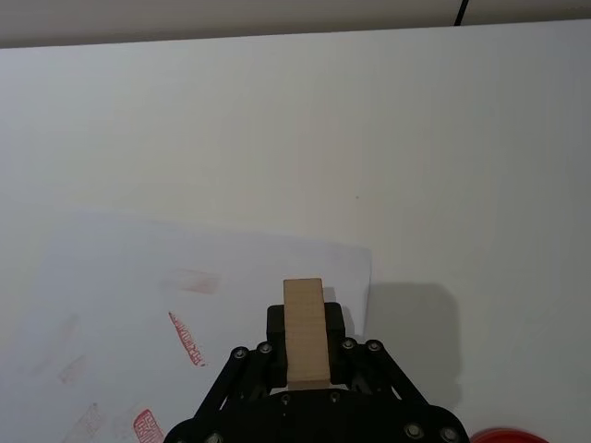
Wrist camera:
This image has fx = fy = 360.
1. distance from camera to the wooden stamp at pixel (305, 333) (centimeters)? Reply in plain English.
Looking through the camera, the wooden stamp at pixel (305, 333) is about 14.7 centimetres away.
2. I'd like the distance from the camera to the spot at pixel (441, 391). Give it in centimeters. Reply in plain English.
In this image, the depth of the spot at pixel (441, 391) is roughly 20.4 centimetres.
3. which one closer to camera, the spot at pixel (144, 371) or the spot at pixel (13, 205)? Reply in plain English.
The nearer to the camera, of the spot at pixel (144, 371) and the spot at pixel (13, 205), is the spot at pixel (144, 371).
4. Distance of the spot at pixel (496, 194) from the lens (centimeters)? Reply in plain English.
The distance from the camera to the spot at pixel (496, 194) is 23.5 centimetres.
5. Estimate the distance between the camera and the spot at pixel (468, 427). Give it in centimeters. Reply in plain English.
Along the camera's viewing axis, the spot at pixel (468, 427) is 19.8 centimetres out.
6. From the camera, how far is the spot at pixel (273, 232) (centimeters)? Reply in plain English.
The range from the camera to the spot at pixel (273, 232) is 24.2 centimetres.
7. What's the camera's distance to the spot at pixel (325, 125) (centimeters)? Reply in plain English.
Looking through the camera, the spot at pixel (325, 125) is about 26.6 centimetres away.
